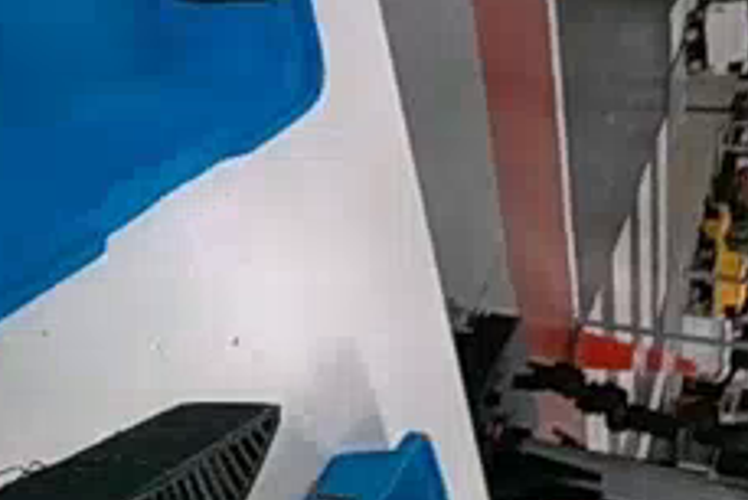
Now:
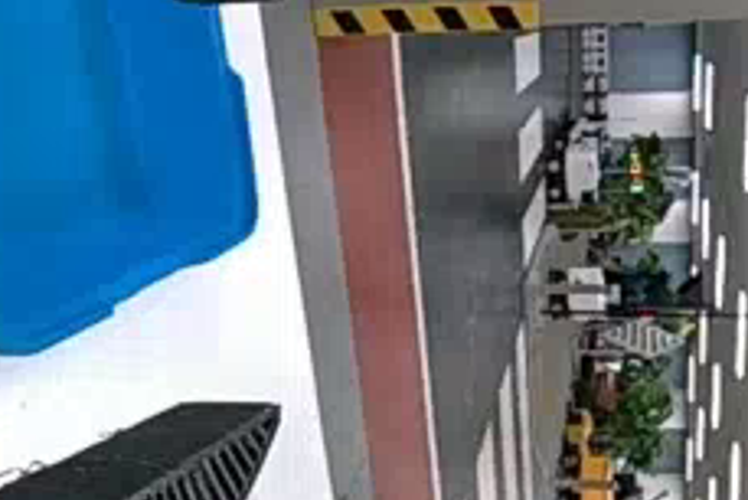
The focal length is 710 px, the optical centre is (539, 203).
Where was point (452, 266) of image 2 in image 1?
[594, 60]
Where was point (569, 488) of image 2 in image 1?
[703, 280]
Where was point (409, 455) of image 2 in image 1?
[547, 248]
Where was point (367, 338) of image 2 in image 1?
[506, 136]
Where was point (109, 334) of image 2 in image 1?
[156, 231]
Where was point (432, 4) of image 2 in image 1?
out of view
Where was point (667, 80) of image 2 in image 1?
out of view
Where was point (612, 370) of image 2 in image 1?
out of view
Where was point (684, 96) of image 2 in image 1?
out of view
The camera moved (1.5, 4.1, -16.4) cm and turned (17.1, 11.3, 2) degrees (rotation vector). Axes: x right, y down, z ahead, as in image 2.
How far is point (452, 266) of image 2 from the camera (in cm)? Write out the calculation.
Match in image 1: (594, 60)
Lens distortion: small
With the camera's turn undone = (594, 60) rotated by (-17.1, -11.3, -2) degrees = (451, 275)
Parallax in y = 275 - 266 = 9 px, too small to triangulate
Estimated depth ~ 452.8 cm
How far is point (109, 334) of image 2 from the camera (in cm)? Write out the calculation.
Match in image 1: (156, 231)
Lens distortion: small
With the camera's turn undone = (156, 231) rotated by (-17.1, -11.3, -2) degrees = (-80, 494)
Parallax in x = -80 - 109 = -189 px
Pixels from centre = -80 - 539 = -619 px
Depth = (focal length * move right - pixels from centre * move ahead) / parallax = (710 * 1.5 - (-619) * (-16.4)) / (-189) = (1065 - 10151.6) / (-189) = -9086.6 / (-189) = 48.1 cm
